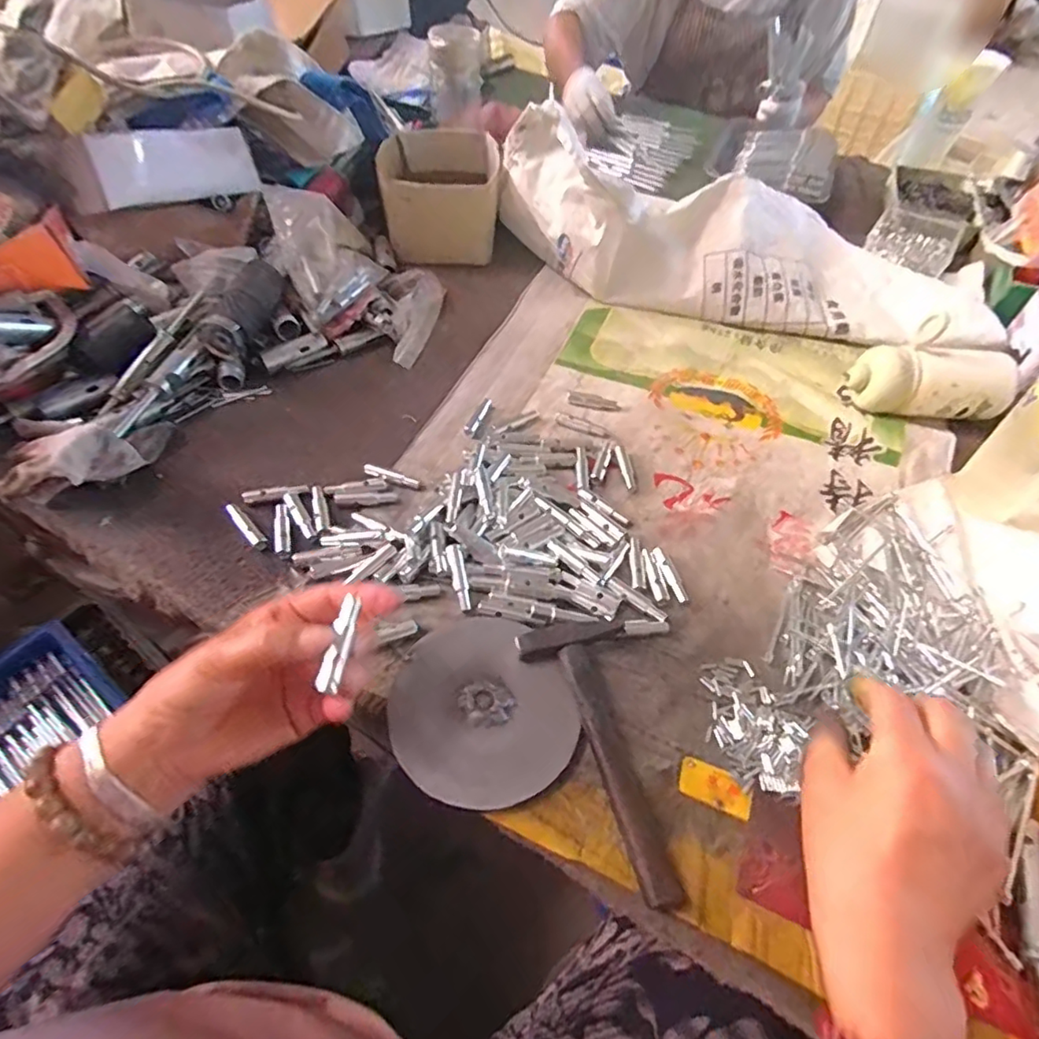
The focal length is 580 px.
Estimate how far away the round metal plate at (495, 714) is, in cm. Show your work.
Opposite edges: (483, 616), (483, 812)
Real size across the line of sight ≈ 13.0 cm
Apparent size = 812 - 616 = 196 px
Distance = focal length × real size / apparent size = 580 × 13.0 / 196 = 38.5 cm
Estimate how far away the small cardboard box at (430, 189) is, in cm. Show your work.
Opposite edges: (437, 127), (437, 265)
Real size across the line of sight ≈ 17.7 cm
Apparent size = 265 - 127 = 138 px
Distance = focal length × real size / apparent size = 580 × 17.7 / 138 = 74.4 cm
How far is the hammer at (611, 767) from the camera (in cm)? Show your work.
Opposite edges: (586, 621), (651, 908)
Real size across the line of sight ≈ 18.7 cm
Apparent size = √((651 - 586)² + (908 - 621)²) = 294 px
Distance = focal length × real size / apparent size = 580 × 18.7 / 294 = 36.9 cm
